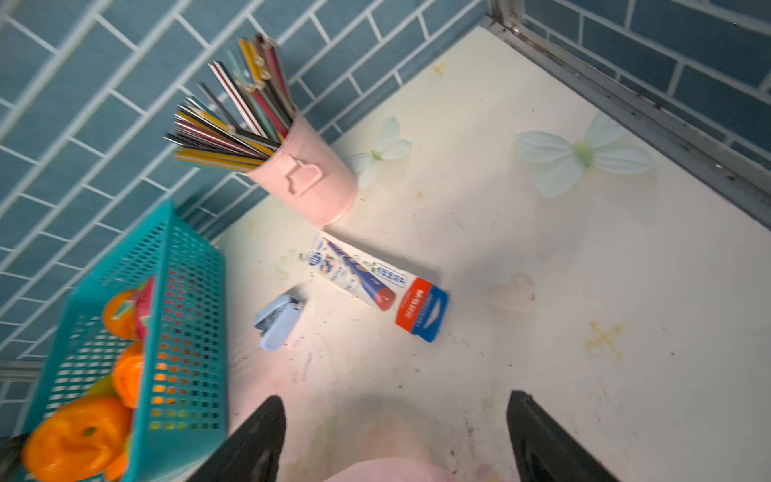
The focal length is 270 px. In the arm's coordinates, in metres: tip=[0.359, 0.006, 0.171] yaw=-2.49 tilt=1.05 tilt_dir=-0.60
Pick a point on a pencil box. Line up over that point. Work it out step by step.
Pencil box: at (400, 295)
Where the gripper would land: (484, 409)
Gap right in the picture ~ -0.062 m
Gap up in the picture ~ 0.092 m
Picture right, in the arm's axes = (cos(yaw), sin(yaw)) = (cos(-2.49), sin(-2.49)) = (-0.795, -0.606)
Picture up, in the arm's axes = (-sin(yaw), cos(yaw)) = (0.606, -0.795)
Move = gap right * picture right + gap up * picture up = -0.062 * (-0.795, -0.606) + 0.092 * (0.606, -0.795) = (0.105, -0.036) m
Target = tip + move = (0.359, 0.006) + (0.105, -0.036) = (0.464, -0.030) m
Length of the move = sqrt(0.105**2 + (-0.036)**2) = 0.111 m
Lined up before moving (within 0.02 m)? 0.111 >= 0.02, so no
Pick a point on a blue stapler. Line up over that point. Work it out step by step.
Blue stapler: at (277, 318)
Where the gripper would land: (484, 409)
Gap right in the picture ~ -0.217 m
Gap up in the picture ~ 0.089 m
Picture right, in the arm's axes = (cos(yaw), sin(yaw)) = (cos(-2.49), sin(-2.49)) = (-0.795, -0.606)
Picture up, in the arm's axes = (-sin(yaw), cos(yaw)) = (0.606, -0.795)
Move = gap right * picture right + gap up * picture up = -0.217 * (-0.795, -0.606) + 0.089 * (0.606, -0.795) = (0.226, 0.061) m
Target = tip + move = (0.359, 0.006) + (0.226, 0.061) = (0.585, 0.067) m
Length of the move = sqrt(0.226**2 + 0.061**2) = 0.234 m
Lined up before moving (within 0.02 m)? 0.234 >= 0.02, so no
